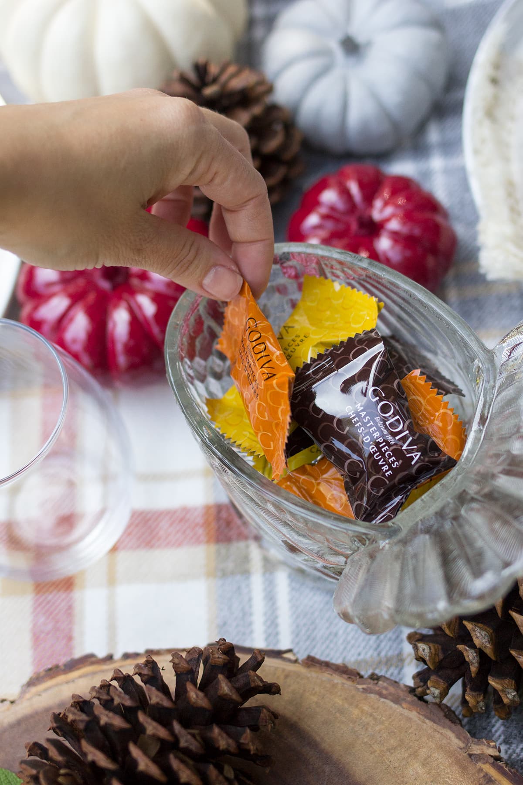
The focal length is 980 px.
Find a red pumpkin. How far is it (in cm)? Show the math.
Location: (103, 313)
Opposite edges: (21, 304), (167, 319)
Apparent size = sqrt((167 - 21)^2 + (319 - 304)^2) = 147 px
Physical size ≈ 5.5 cm
Depth = focal length * physical size / apparent size = 980 * 5.5 / 147 = 36.7 cm
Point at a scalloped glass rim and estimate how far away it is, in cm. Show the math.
Location: (282, 494)
Opposite edges: (167, 365), (480, 443)
Apparent size = sqrt((480 - 167)^2 + (443 - 365)^2) = 323 px
Physical size ≈ 9.1 cm
Depth = focal length * physical size / apparent size = 980 * 9.1 / 323 = 27.6 cm
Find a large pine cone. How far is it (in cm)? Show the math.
Location: (249, 114)
Opposite edges: (199, 60), (292, 181)
Apparent size = sqrt((292 - 199)^2 + (181 - 60)^2) = 153 px
Physical size ≈ 6.1 cm
Depth = focal length * physical size / apparent size = 980 * 6.1 / 153 = 39.1 cm
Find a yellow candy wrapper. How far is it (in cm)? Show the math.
Location: (246, 433)
Opposite edges: (205, 401), (302, 465)
Apparent size = sqrt((302 - 205)^2 + (465 - 401)^2) = 116 px
Physical size ≈ 3.6 cm
Depth = focal length * physical size / apparent size = 980 * 3.6 / 116 = 30.4 cm
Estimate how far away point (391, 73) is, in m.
0.397
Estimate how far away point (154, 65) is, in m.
0.400
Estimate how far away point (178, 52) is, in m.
0.403
